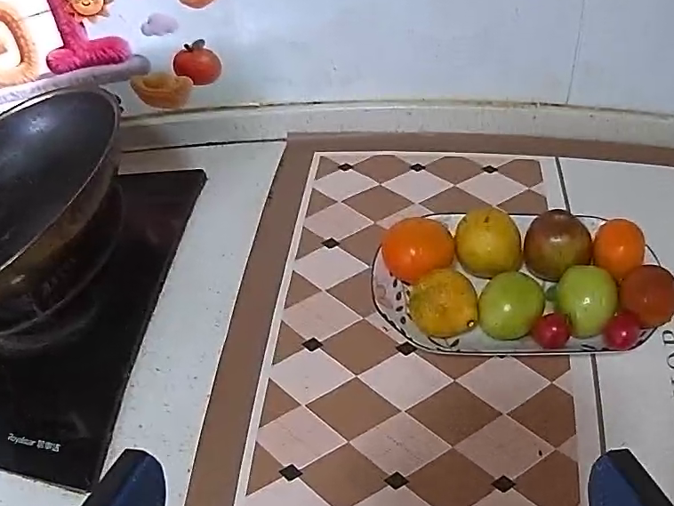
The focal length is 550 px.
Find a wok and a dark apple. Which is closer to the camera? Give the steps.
Wok: at (6, 215), depth ~ 52.9 cm
Dark apple: at (557, 242), depth ~ 44.8 cm
Compare the depths: 44.8 < 52.9
Closer to the camera: dark apple
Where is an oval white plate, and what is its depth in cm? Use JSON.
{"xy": [584, 349], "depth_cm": 43.9}
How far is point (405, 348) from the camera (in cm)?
46.6
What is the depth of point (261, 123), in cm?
63.7
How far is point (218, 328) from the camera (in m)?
0.492
